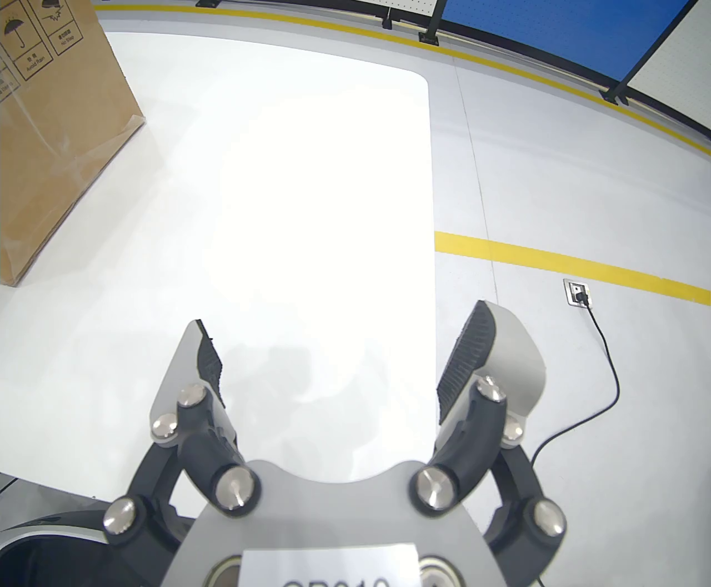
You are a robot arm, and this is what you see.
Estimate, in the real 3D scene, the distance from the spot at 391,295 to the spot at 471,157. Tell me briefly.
A string stretched from the spot at 391,295 to the spot at 471,157 would measure 1391 millimetres.
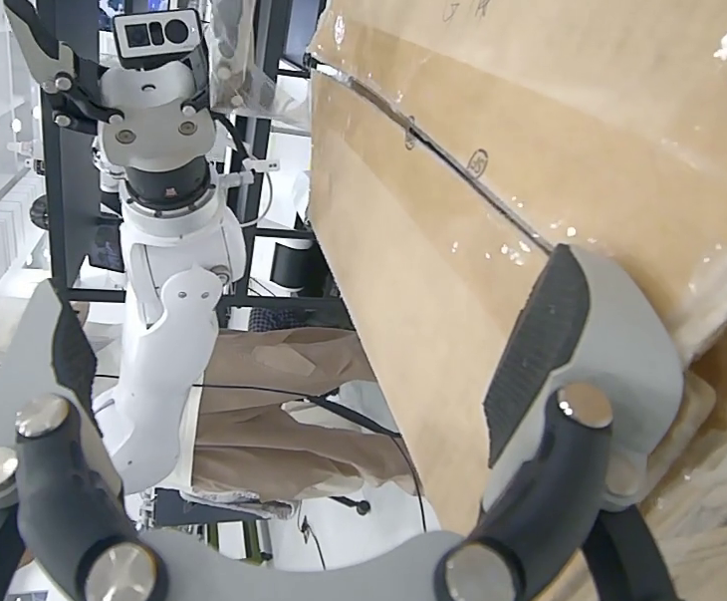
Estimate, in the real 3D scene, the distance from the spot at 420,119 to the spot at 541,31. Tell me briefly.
A string stretched from the spot at 420,119 to the spot at 541,31 would measure 70 millimetres.
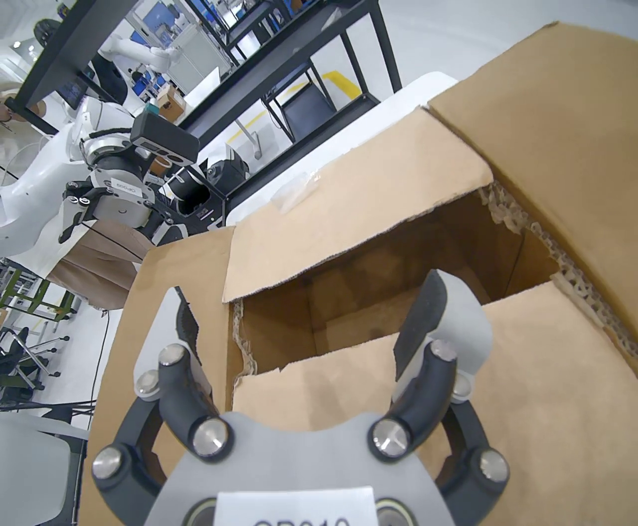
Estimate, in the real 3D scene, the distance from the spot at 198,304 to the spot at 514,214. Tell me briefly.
A string stretched from the spot at 198,304 to the spot at 514,214 would measure 262 millimetres.
